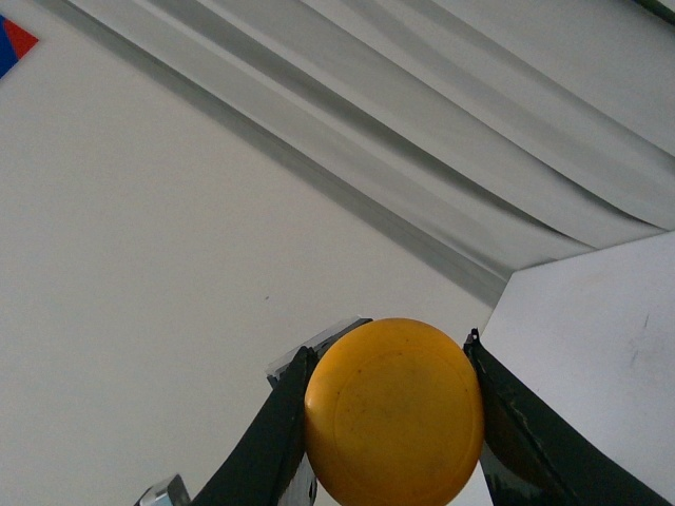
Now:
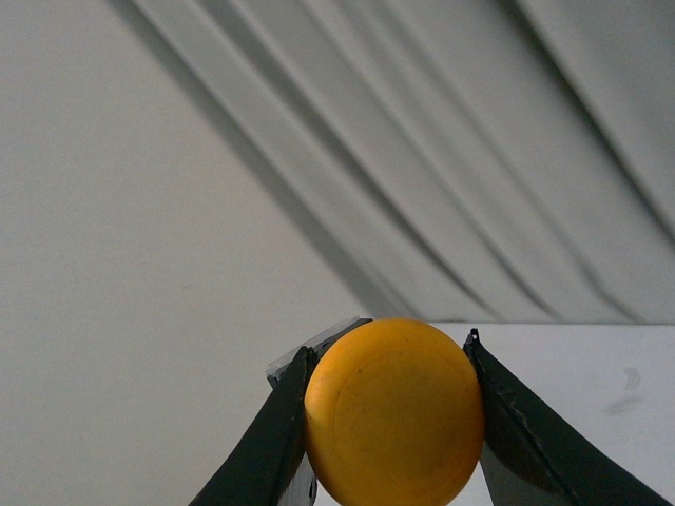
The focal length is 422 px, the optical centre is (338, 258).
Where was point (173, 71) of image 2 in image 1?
[200, 98]
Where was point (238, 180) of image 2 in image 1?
[286, 182]
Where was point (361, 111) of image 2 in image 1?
[378, 74]
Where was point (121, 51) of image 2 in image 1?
[151, 96]
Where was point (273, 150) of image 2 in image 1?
[310, 143]
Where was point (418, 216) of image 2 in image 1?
[469, 164]
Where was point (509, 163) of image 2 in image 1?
[550, 75]
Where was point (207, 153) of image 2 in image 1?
[251, 165]
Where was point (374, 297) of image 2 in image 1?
[451, 260]
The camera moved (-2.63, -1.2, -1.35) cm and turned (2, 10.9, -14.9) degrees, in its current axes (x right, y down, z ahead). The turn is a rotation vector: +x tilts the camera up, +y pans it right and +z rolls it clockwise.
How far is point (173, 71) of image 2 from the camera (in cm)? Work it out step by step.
In image 1: (200, 98)
Lens distortion: small
With the camera's turn undone = (200, 98) rotated by (-2, -10.9, 14.9) degrees = (157, 61)
Parallax in x = 157 - 173 = -16 px
Pixels from centre = 157 - 338 = -181 px
Depth = (focal length * move right - pixels from centre * move ahead) / parallax = (422 * (-2.63) - (-181) * (-1.35)) / (-16) = (-1109.86 - 244.35) / (-16) = -1354.21 / (-16) = 84.6 cm
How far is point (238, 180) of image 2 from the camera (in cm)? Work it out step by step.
In image 1: (286, 182)
Lens distortion: small
With the camera's turn undone = (286, 182) rotated by (-2, -10.9, 14.9) degrees = (224, 173)
Parallax in x = 224 - 238 = -14 px
Pixels from centre = 224 - 338 = -114 px
Depth = (focal length * move right - pixels from centre * move ahead) / parallax = (422 * (-2.63) - (-114) * (-1.35)) / (-14) = (-1109.86 - 153.9) / (-14) = -1263.76 / (-14) = 90.3 cm
